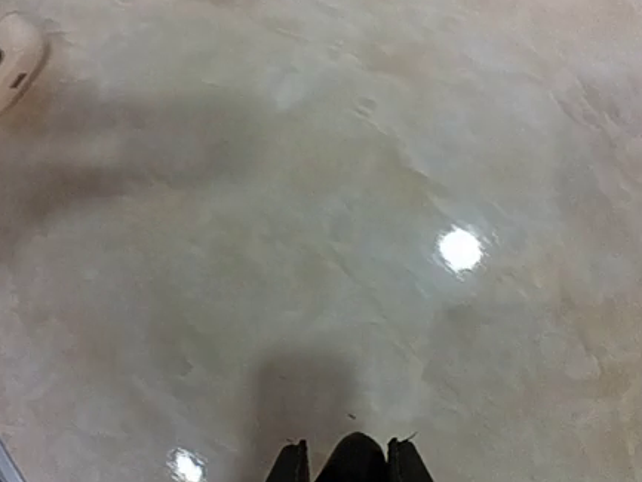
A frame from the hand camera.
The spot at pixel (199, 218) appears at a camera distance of 19.1 cm.
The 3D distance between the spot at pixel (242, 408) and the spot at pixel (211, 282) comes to 4.8 cm.
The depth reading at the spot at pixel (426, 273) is 17.7 cm.
